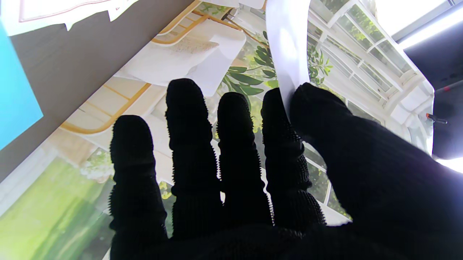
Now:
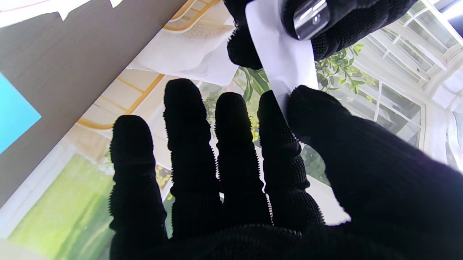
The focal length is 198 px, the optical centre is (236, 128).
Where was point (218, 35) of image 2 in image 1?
[203, 50]
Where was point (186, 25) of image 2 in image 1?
[174, 39]
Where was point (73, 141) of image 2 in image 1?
[55, 145]
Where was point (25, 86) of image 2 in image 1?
hidden
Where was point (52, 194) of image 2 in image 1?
[30, 197]
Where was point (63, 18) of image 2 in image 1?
[68, 29]
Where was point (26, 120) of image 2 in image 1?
[29, 118]
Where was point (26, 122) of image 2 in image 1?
[29, 120]
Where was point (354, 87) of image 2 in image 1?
hidden
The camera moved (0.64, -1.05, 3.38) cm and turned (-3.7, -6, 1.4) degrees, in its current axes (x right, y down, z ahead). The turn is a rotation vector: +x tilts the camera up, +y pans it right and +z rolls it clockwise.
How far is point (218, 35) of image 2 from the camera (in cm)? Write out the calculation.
Same point in image 1: (203, 50)
Lens distortion: small
Without the rotation = (203, 50) rotated by (3.7, 6, -1.4) degrees = (221, 37)
Shift in x = 221 - 218 = 3 px, too small to triangulate
Estimated depth ≈ 53.0 cm
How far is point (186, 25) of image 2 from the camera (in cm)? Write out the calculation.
Same point in image 1: (174, 39)
Lens distortion: small
Without the rotation = (174, 39) rotated by (3.7, 6, -1.4) degrees = (192, 27)
Shift in x = 192 - 186 = 6 px, too small to triangulate
Estimated depth ≈ 51.1 cm
